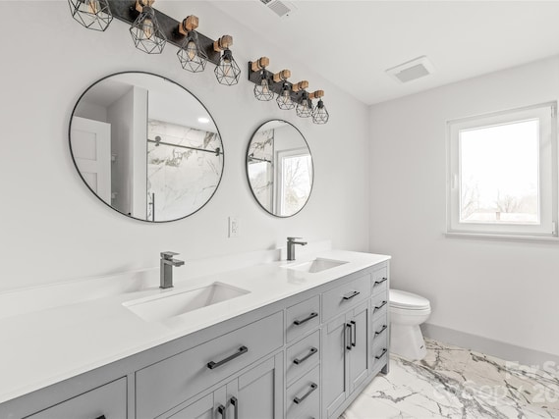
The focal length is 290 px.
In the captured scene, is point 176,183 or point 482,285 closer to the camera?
point 176,183

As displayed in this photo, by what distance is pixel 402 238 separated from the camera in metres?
2.85

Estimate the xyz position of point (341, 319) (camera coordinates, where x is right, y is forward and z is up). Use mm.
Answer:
(354, 1617, -625)

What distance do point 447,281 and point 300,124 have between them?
1.94 meters

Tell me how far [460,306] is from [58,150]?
3012 mm

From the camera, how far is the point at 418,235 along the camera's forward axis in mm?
2750

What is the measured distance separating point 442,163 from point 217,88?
6.86 ft

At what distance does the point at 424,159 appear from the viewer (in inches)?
106

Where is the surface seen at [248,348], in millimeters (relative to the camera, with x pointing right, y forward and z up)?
(-117, 1105, -533)

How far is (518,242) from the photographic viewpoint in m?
2.22

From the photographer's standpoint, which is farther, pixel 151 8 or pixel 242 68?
pixel 242 68

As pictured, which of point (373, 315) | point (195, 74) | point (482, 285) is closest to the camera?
point (195, 74)

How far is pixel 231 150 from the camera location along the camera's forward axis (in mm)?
1768

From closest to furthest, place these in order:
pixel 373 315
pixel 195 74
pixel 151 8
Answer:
1. pixel 151 8
2. pixel 195 74
3. pixel 373 315

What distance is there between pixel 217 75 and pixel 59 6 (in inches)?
28.1

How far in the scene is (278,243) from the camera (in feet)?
6.77

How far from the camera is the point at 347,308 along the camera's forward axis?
5.47ft

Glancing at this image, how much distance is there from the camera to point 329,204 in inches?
101

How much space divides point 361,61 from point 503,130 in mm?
1360

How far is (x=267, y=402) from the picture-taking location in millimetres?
1175

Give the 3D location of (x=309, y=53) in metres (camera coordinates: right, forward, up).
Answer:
(0.23, 2.14, 1.17)

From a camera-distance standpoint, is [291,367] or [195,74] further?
[195,74]

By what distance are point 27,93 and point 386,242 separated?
2874 mm
